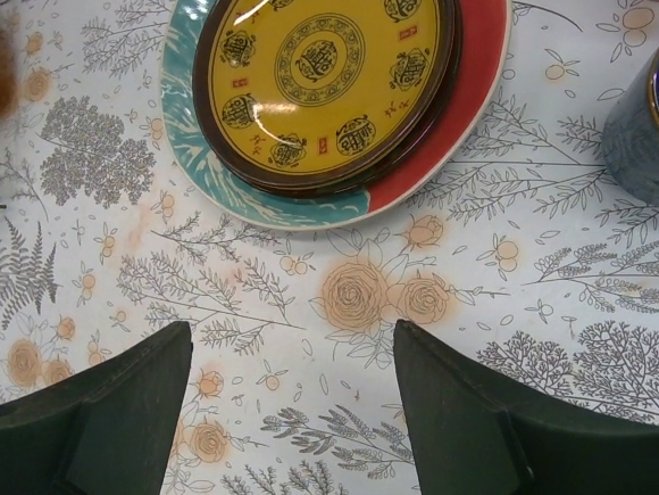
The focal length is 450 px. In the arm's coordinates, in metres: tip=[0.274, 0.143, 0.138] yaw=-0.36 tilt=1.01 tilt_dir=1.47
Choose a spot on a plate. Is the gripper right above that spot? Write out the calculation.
Plate: at (311, 83)
Where the gripper would land: (374, 323)
Offset right in the image ~ -0.026 m
Offset up in the image ~ 0.135 m
Image right, in the arm's axes = (cos(yaw), sin(yaw)) = (cos(-0.36), sin(-0.36)) = (0.936, -0.352)
Image up, in the arm's axes = (-sin(yaw), cos(yaw)) = (0.352, 0.936)
Move = offset right * image right + offset up * image up = -0.026 * (0.936, -0.352) + 0.135 * (0.352, 0.936) = (0.023, 0.136) m
New position = tip + move = (0.274, 0.143) + (0.023, 0.136) = (0.297, 0.279) m
Distance to move = sqrt(0.023**2 + 0.136**2) = 0.138 m
Lined up (within 0.02 m)? 0.138 >= 0.02, so no
